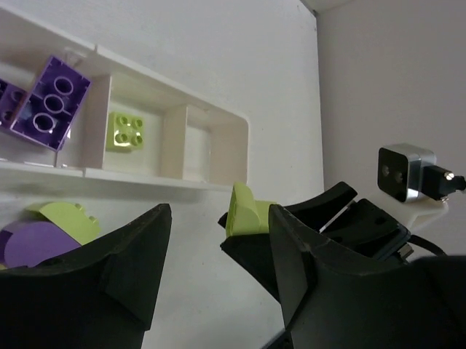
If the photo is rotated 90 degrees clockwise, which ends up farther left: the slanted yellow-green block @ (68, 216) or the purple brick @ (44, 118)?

The slanted yellow-green block

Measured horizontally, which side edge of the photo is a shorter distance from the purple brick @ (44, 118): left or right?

Left

